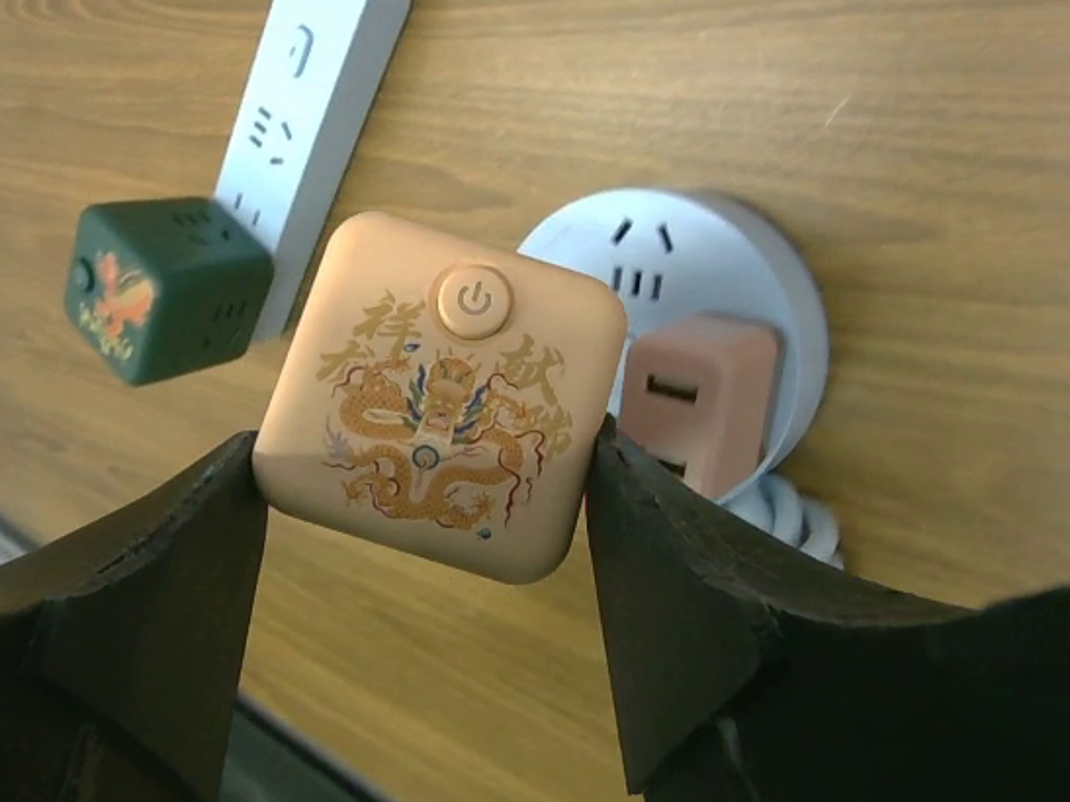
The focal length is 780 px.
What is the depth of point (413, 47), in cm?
29.1
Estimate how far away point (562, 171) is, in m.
0.266
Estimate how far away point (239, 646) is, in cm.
12.5
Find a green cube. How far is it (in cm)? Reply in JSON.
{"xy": [167, 288], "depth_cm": 28.0}
